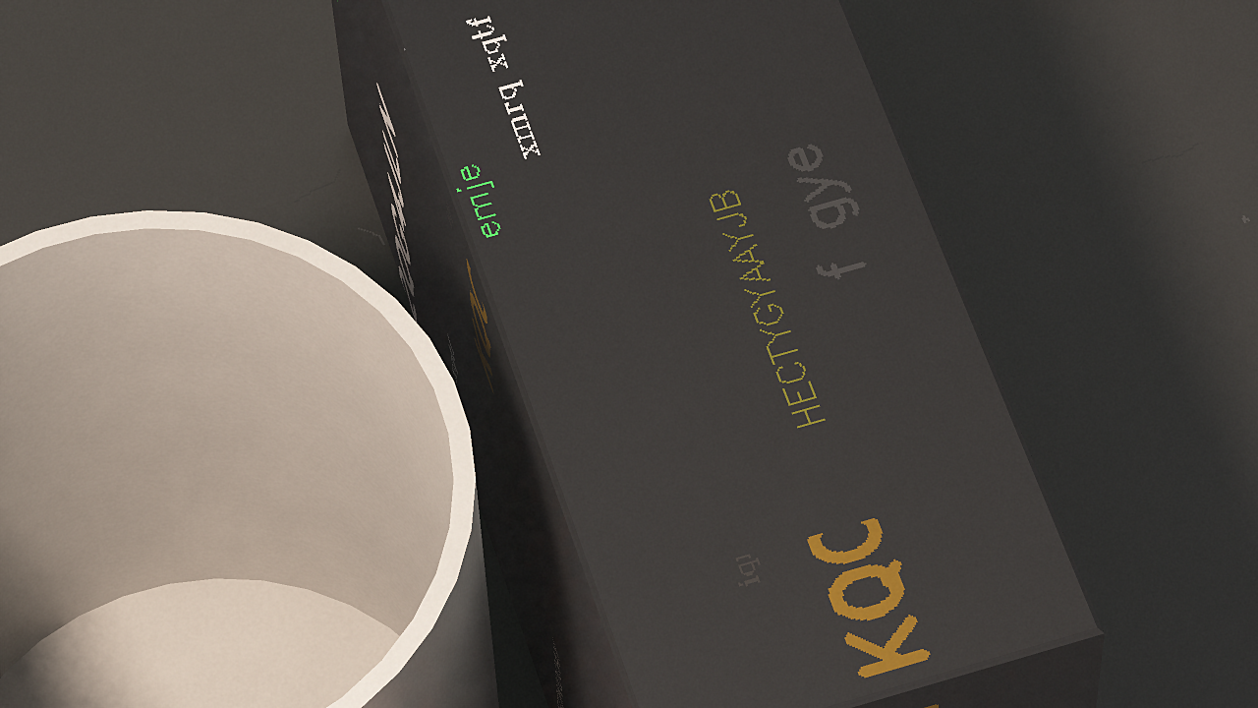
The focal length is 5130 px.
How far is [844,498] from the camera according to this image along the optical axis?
0.708 metres

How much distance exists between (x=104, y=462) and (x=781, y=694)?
131 mm

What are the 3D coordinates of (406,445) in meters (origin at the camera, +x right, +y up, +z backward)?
(-0.032, -0.013, -0.740)

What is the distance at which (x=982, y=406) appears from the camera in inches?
28.14

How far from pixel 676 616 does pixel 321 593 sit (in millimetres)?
120

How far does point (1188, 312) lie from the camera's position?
834mm

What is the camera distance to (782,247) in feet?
2.393

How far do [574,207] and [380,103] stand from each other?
0.233 feet

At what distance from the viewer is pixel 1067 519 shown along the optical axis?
81.4 cm

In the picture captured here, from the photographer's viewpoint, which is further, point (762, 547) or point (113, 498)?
point (113, 498)

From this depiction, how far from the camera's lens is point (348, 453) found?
0.760 meters

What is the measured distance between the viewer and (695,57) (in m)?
0.747

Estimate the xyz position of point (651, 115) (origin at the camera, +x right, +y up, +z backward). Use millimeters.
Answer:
(3, 34, -742)

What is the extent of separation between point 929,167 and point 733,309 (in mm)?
133

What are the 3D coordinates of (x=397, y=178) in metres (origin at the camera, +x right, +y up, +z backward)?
(-0.036, 0.027, -0.801)

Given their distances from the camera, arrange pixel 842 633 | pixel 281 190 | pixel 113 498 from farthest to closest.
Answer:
pixel 281 190, pixel 113 498, pixel 842 633

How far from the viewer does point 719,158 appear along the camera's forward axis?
737 millimetres

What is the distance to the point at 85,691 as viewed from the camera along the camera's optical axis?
0.798 meters

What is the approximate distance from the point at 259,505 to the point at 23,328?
0.219 ft

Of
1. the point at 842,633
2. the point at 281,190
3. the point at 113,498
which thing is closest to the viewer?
the point at 842,633

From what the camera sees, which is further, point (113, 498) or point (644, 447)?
point (113, 498)

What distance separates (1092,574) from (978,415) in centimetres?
10.2
